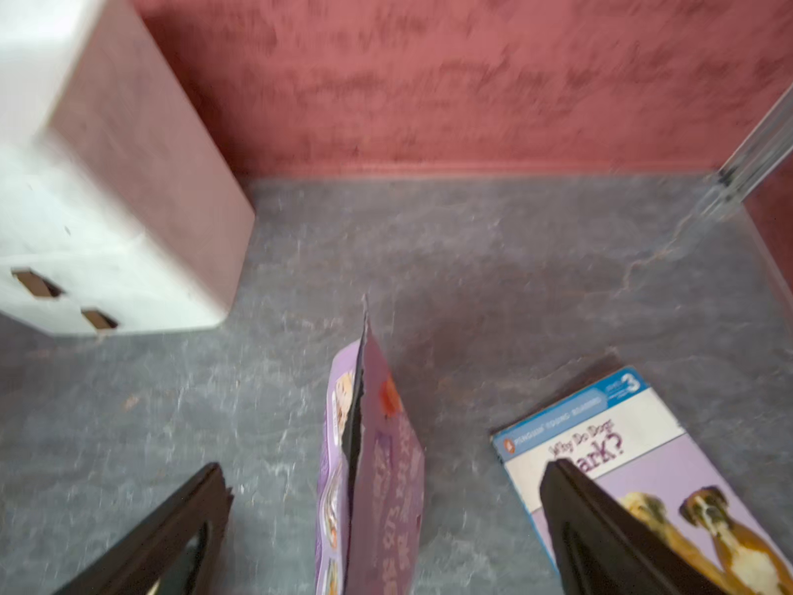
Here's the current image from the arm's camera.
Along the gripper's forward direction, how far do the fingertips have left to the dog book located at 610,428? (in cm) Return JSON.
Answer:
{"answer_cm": 15.9}
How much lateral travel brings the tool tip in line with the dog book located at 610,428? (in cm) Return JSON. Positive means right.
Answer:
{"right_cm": 20.7}
